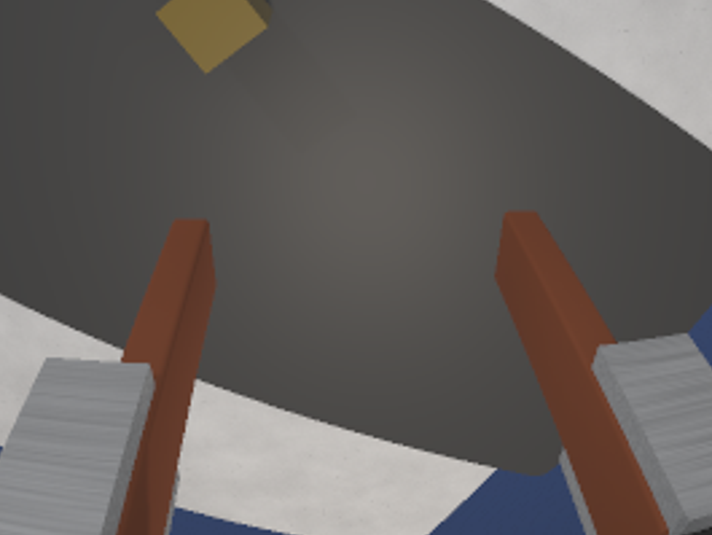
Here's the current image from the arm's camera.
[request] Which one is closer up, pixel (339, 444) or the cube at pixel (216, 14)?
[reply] That's the cube at pixel (216, 14).
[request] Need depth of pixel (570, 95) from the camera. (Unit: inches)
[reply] 12.2 inches or so.
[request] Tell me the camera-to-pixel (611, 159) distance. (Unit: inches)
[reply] Looks like 13.2 inches.
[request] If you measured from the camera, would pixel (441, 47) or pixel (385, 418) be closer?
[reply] Pixel (441, 47), it seems.
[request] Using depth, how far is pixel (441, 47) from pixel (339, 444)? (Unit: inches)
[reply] The distance is about 12.2 inches.
